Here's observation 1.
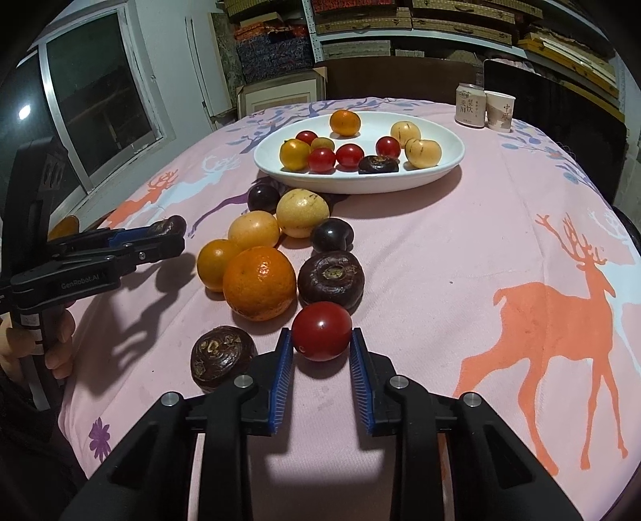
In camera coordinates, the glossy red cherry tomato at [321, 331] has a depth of 11.0 centimeters.
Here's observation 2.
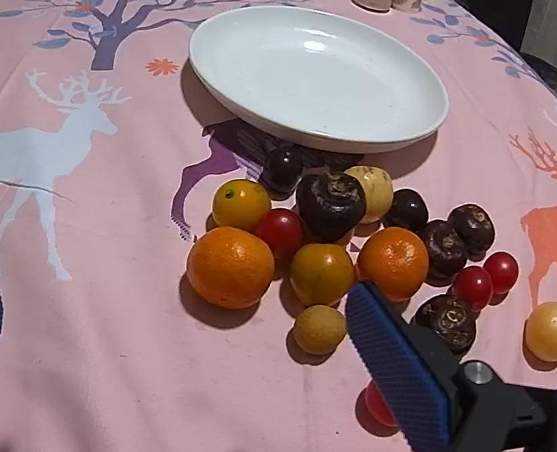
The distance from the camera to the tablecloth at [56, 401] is 17.7 centimeters.
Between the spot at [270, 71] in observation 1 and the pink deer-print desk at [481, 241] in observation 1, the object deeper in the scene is the spot at [270, 71] in observation 1.
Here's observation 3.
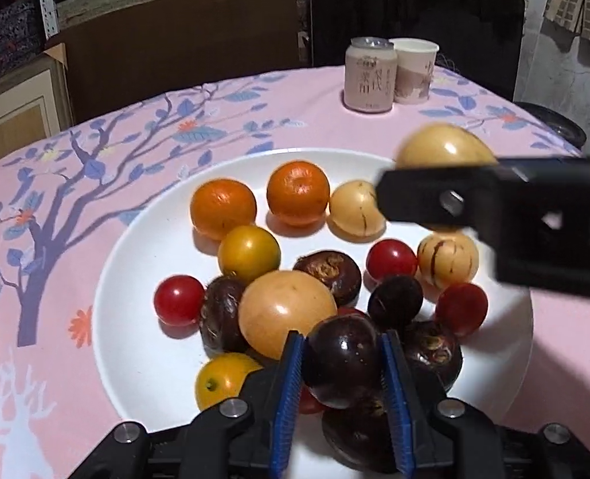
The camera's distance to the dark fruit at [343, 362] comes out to 10.3 centimeters.
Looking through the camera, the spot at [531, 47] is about 119.9 centimeters away.
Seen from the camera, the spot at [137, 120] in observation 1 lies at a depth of 92.0 centimeters.
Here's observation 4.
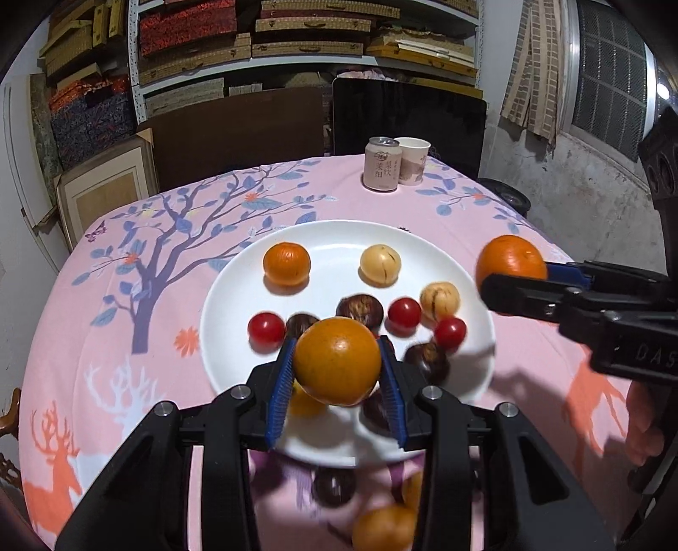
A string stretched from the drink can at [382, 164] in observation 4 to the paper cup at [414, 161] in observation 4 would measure 7.4 centimeters.
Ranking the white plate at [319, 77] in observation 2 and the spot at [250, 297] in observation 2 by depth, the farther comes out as the white plate at [319, 77] in observation 2.
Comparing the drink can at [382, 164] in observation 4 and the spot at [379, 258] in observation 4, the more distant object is the drink can at [382, 164] in observation 4.
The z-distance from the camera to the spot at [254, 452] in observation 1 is 9.9 centimeters.
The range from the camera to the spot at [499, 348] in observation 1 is 11.1 centimeters.
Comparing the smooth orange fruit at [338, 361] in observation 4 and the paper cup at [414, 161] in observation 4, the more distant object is the paper cup.
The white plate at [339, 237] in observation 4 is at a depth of 30.7 centimeters.
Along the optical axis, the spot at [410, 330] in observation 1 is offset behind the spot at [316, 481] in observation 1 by 4.8 centimeters.
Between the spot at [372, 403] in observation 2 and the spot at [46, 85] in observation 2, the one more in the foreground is the spot at [372, 403] in observation 2.
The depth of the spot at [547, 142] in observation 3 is 34.9 centimeters.
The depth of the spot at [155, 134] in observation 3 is 40.8 centimeters.
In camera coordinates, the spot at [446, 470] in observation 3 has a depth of 5.8 centimeters.
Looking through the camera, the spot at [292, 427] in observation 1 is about 10.8 centimeters away.
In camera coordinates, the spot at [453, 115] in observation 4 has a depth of 116.5 centimeters.
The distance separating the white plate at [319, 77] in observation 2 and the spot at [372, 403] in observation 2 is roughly 31.6 centimeters.
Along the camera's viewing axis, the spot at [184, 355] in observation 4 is 20.7 centimeters out.
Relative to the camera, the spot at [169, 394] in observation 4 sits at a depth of 17.9 centimeters.
